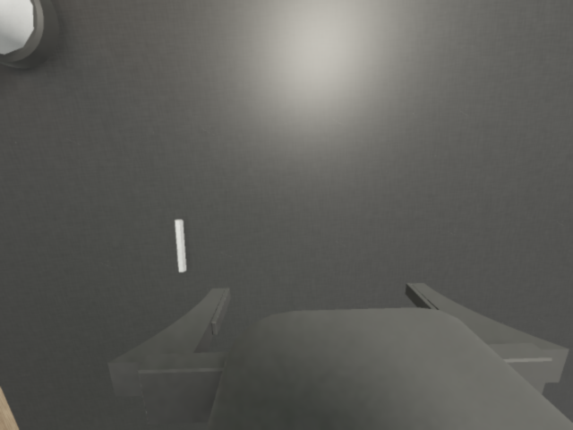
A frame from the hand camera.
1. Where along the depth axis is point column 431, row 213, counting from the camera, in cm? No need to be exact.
The camera is 32 cm from point column 431, row 213.
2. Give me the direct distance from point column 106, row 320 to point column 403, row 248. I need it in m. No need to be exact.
0.42 m or so.
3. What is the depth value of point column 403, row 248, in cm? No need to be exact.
Roughly 32 cm.
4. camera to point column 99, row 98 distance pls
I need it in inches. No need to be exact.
10 in from the camera.
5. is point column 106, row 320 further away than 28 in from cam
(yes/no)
No.
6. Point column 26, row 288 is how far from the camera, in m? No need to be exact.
0.31 m or so.
